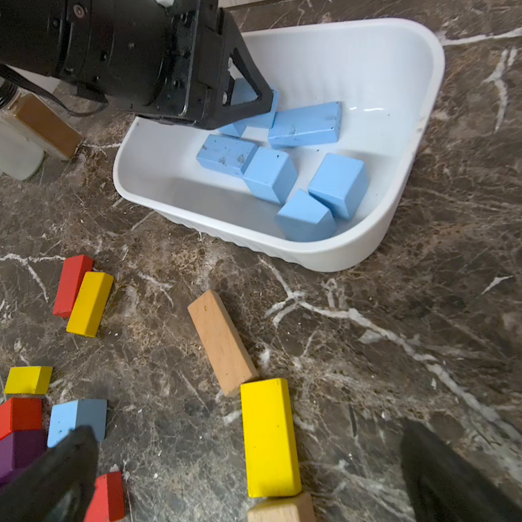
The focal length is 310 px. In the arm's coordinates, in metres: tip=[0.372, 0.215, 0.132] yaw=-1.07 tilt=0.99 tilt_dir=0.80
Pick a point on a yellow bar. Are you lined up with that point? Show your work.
Yellow bar: pixel (97, 284)
Going straight down, the gripper lands at: (328, 434)
Gap right in the picture: about -0.213 m
Gap up in the picture: about 0.123 m
Picture right, in the arm's axes = (cos(yaw), sin(yaw)) = (cos(-1.07), sin(-1.07)) = (0.480, -0.877)
Picture up, in the arm's axes = (-sin(yaw), cos(yaw)) = (0.877, 0.480)
Move = gap right * picture right + gap up * picture up = -0.213 * (0.480, -0.877) + 0.123 * (0.877, 0.480) = (0.006, 0.246) m
New position = tip + move = (0.372, 0.215) + (0.006, 0.246) = (0.378, 0.461) m
Distance to move = sqrt(0.006^2 + 0.246^2) = 0.246 m
Lined up (within 0.02 m)? 0.246 >= 0.02, so no
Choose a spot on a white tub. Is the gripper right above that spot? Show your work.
White tub: pixel (370, 64)
Going straight down, the gripper lands at: (328, 434)
Gap right in the picture: about 0.066 m
Gap up in the picture: about 0.229 m
Picture right, in the arm's axes = (cos(yaw), sin(yaw)) = (cos(-1.07), sin(-1.07)) = (0.480, -0.877)
Picture up, in the arm's axes = (-sin(yaw), cos(yaw)) = (0.877, 0.480)
Move = gap right * picture right + gap up * picture up = 0.066 * (0.480, -0.877) + 0.229 * (0.877, 0.480) = (0.233, 0.052) m
New position = tip + move = (0.372, 0.215) + (0.233, 0.052) = (0.605, 0.267) m
Distance to move = sqrt(0.233^2 + 0.052^2) = 0.239 m
Lined up (within 0.02 m)? 0.239 >= 0.02, so no
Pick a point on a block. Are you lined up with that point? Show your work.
Block: pixel (226, 351)
Going straight down, the gripper lands at: (328, 434)
Gap right in the picture: about -0.065 m
Gap up in the picture: about 0.050 m
Picture right, in the arm's axes = (cos(yaw), sin(yaw)) = (cos(-1.07), sin(-1.07)) = (0.480, -0.877)
Picture up, in the arm's axes = (-sin(yaw), cos(yaw)) = (0.877, 0.480)
Move = gap right * picture right + gap up * picture up = -0.065 * (0.480, -0.877) + 0.050 * (0.877, 0.480) = (0.013, 0.081) m
New position = tip + move = (0.372, 0.215) + (0.013, 0.081) = (0.385, 0.296) m
Distance to move = sqrt(0.013^2 + 0.081^2) = 0.082 m
Lined up (within 0.02 m)? 0.082 >= 0.02, so no
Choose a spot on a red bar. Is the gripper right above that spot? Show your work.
Red bar: pixel (78, 264)
Going straight down, the gripper lands at: (328, 434)
Gap right in the picture: about -0.246 m
Gap up in the picture: about 0.150 m
Picture right, in the arm's axes = (cos(yaw), sin(yaw)) = (cos(-1.07), sin(-1.07)) = (0.480, -0.877)
Picture up, in the arm's axes = (-sin(yaw), cos(yaw)) = (0.877, 0.480)
Move = gap right * picture right + gap up * picture up = -0.246 * (0.480, -0.877) + 0.150 * (0.877, 0.480) = (0.013, 0.288) m
New position = tip + move = (0.372, 0.215) + (0.013, 0.288) = (0.385, 0.503) m
Distance to move = sqrt(0.013^2 + 0.288^2) = 0.288 m
Lined up (within 0.02 m)? 0.288 >= 0.02, so no
